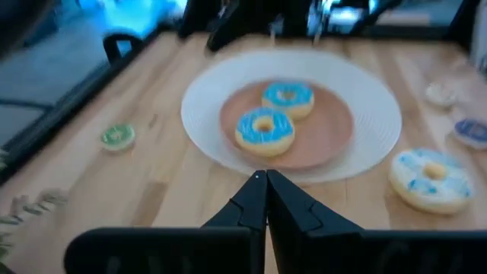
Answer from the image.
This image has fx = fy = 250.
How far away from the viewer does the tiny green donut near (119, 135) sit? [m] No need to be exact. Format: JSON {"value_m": 0.37}
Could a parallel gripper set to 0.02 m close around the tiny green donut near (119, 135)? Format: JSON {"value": false}
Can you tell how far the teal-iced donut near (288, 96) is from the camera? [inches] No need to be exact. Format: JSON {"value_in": 15}
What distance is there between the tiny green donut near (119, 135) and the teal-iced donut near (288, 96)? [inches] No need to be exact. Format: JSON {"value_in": 10}
